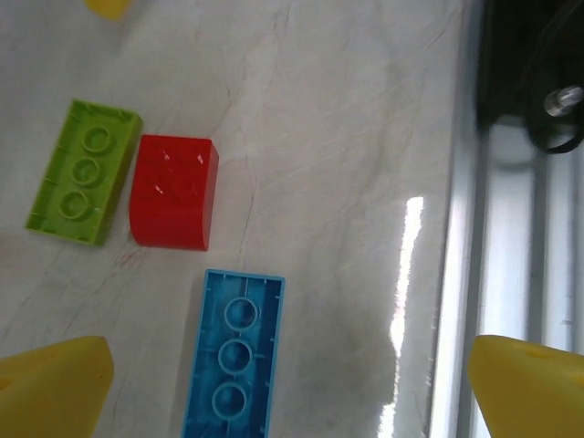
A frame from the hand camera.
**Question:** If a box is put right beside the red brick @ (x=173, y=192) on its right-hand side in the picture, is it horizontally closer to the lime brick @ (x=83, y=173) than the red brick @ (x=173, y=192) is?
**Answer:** no

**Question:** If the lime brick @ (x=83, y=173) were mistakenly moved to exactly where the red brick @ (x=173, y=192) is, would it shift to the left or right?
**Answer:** right

